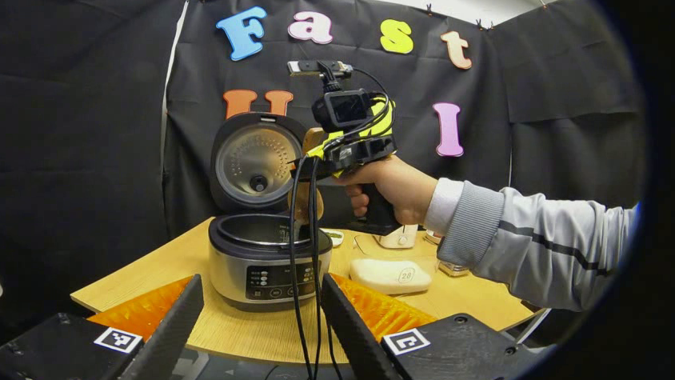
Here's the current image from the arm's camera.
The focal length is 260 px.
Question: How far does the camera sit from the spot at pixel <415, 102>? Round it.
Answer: around 1.09 m

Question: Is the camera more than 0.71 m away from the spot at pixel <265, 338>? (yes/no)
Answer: no

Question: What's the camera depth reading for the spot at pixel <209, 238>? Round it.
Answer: around 0.39 m

